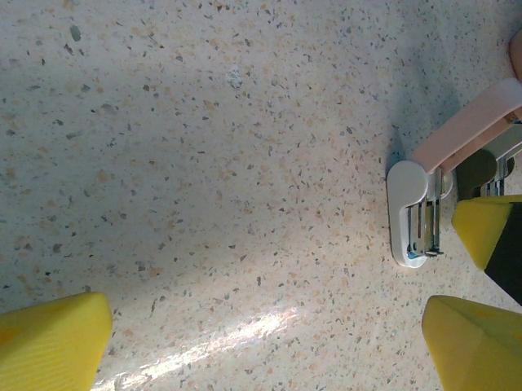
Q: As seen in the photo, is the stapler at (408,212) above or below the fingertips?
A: Above
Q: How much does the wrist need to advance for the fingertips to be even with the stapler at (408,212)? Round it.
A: Approx. 4 inches
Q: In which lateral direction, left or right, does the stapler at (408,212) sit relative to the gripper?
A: Right
